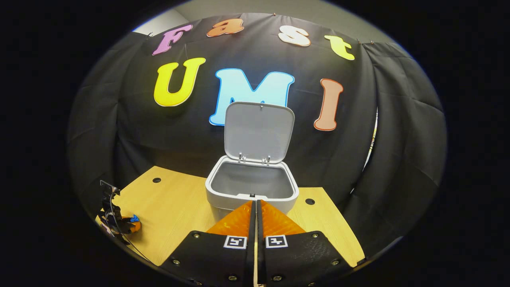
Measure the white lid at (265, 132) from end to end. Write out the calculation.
Real size ~ 18.8 cm
Edges: (225, 129), (290, 135)
Size in the image = sqrt((290 - 225)**2 + (135 - 129)**2) = 65 px
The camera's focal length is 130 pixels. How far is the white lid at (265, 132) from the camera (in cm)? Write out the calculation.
Distance = focal length * real size / size in the image = 130 * 18.8 / 65 = 37.6 cm
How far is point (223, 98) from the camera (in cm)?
49.7
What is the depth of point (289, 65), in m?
0.46
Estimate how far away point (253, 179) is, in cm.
41.6
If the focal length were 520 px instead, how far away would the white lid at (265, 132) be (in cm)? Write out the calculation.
Distance = focal length * real size / size in the image = 520 * 18.8 / 65 = 150.4 cm
